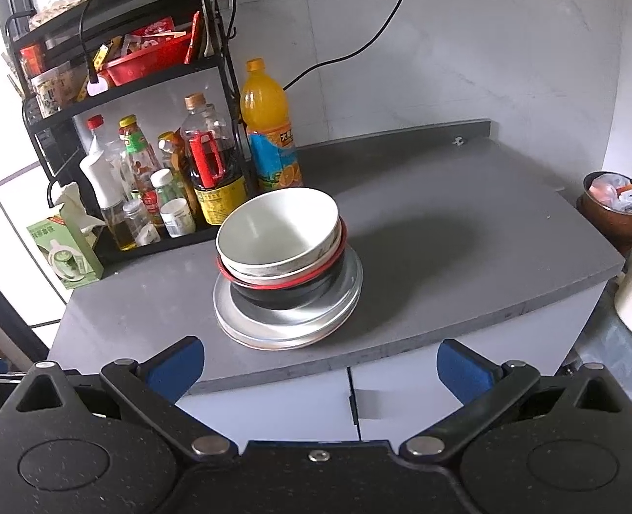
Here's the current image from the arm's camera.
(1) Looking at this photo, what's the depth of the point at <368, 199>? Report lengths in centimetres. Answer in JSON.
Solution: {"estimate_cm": 68.2}
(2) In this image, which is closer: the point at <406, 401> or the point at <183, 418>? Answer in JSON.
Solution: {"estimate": "point at <183, 418>"}
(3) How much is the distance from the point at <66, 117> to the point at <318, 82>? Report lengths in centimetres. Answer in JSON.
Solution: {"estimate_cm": 50.8}
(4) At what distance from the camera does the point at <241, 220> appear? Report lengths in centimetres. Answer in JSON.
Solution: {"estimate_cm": 47.5}
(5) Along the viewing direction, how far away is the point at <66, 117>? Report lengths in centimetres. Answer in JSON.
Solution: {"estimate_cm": 49.2}
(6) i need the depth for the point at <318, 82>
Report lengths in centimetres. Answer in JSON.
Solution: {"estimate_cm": 70.6}
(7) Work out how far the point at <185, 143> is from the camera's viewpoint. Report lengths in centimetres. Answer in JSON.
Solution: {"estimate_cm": 57.1}
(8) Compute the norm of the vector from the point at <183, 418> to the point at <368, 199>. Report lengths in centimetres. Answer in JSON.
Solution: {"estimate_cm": 64.6}
